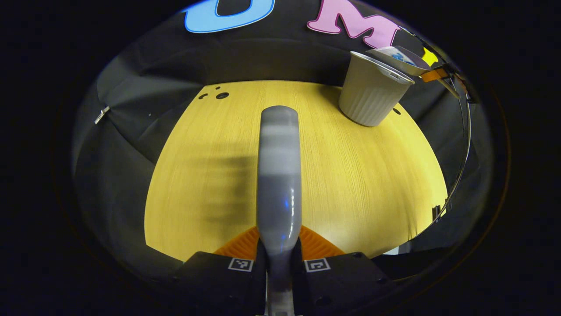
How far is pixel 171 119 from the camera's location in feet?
1.666

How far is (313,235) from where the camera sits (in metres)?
0.106

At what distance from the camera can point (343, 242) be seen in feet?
0.753

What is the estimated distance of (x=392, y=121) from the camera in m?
0.444

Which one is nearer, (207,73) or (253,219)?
(253,219)

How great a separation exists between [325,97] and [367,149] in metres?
0.278

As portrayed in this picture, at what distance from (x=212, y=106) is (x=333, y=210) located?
1.720 feet

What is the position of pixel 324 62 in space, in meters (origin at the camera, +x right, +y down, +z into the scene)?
(0.172, -0.428, 0.393)

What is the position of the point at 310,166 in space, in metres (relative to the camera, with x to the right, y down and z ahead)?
(0.071, 0.014, 0.323)

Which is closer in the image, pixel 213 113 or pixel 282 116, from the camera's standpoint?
pixel 282 116

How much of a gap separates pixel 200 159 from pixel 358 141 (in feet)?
1.470

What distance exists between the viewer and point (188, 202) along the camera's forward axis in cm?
26.4

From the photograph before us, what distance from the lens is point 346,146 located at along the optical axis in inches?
14.11

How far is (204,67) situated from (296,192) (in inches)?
25.14

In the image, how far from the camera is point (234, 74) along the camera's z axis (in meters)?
0.470

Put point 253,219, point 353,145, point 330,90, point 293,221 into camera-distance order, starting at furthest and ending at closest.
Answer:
point 330,90 → point 353,145 → point 253,219 → point 293,221

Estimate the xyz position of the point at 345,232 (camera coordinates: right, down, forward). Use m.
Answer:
(0.142, 0.175, 0.242)

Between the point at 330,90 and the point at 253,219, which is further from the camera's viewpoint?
the point at 330,90

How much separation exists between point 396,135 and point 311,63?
1.504 feet

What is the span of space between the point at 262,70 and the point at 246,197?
0.536 metres

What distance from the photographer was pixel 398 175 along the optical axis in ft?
1.033

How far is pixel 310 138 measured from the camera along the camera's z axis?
0.365 m

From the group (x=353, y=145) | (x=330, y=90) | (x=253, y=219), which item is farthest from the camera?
(x=330, y=90)
